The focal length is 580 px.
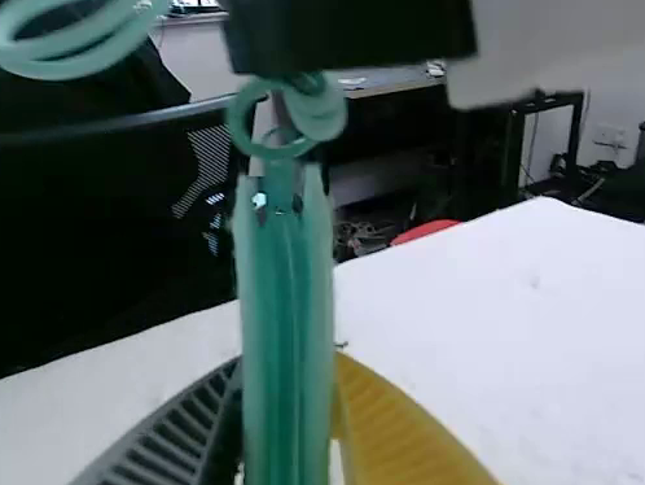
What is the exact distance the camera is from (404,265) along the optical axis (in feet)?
2.183

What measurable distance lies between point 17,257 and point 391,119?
79.06 inches

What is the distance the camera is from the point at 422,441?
0.361 ft

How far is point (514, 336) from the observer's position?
51.6 cm

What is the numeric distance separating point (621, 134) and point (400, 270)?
2370 mm

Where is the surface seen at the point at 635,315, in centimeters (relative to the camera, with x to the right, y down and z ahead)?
(27.8, 6.5, 53.6)

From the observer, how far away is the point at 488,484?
10.0 centimetres

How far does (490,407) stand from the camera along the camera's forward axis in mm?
427

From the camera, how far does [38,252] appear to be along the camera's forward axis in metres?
0.639

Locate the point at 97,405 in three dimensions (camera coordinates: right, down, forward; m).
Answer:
(-0.176, 0.127, 0.448)

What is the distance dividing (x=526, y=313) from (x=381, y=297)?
0.449 ft

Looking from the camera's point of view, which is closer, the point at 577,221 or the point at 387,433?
the point at 387,433

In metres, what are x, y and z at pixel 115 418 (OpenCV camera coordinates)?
(-0.156, 0.133, 0.432)

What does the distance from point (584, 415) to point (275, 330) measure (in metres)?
0.361

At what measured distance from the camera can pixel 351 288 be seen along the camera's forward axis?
2.030 ft

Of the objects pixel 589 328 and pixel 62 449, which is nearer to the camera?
pixel 62 449

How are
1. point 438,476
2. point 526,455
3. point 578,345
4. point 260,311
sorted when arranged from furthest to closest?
point 578,345
point 526,455
point 260,311
point 438,476

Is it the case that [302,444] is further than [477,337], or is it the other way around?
[477,337]

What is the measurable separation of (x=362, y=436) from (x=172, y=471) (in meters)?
0.035

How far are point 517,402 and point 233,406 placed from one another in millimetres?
356

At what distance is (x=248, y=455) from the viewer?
11.7cm

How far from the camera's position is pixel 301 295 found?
0.125 metres

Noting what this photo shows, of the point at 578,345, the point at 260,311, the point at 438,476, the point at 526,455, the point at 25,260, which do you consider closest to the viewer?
the point at 438,476
